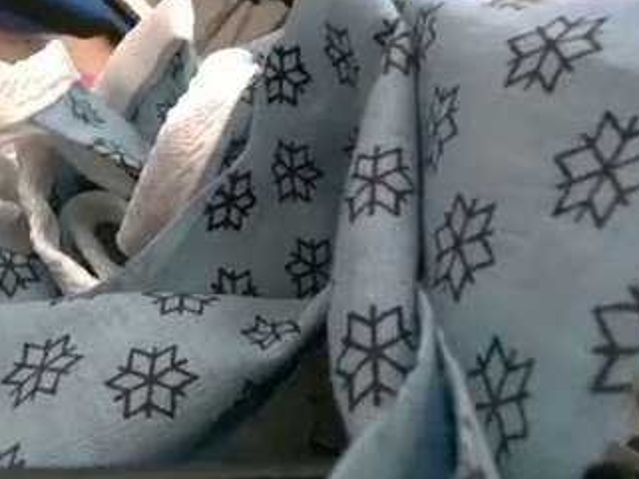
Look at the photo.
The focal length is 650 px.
> Report the depth value at the point at (144, 458). (in mm) Answer in JSON.
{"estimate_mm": 94}
> Let me know the depth of the point at (206, 247). (in mm) Answer in JSON.
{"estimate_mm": 117}
> Do you think the point at (212, 233) or the point at (102, 14) is closer to the camera? Answer in JSON.
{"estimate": "point at (212, 233)"}
> how far away is the point at (212, 233) from the point at (144, 458)
(in mm) Answer in JSON.
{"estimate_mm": 40}
